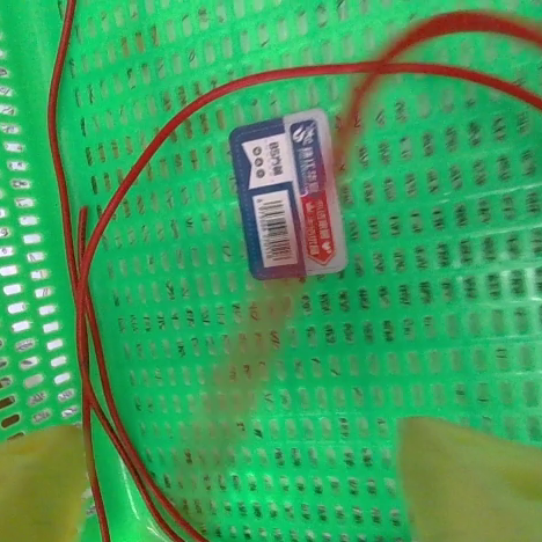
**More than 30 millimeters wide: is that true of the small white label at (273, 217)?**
Nope

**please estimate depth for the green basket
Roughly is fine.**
Around 174 millimeters.

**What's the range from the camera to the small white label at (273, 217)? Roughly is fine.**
About 159 millimeters from the camera.

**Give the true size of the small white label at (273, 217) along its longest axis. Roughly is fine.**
around 26 millimeters

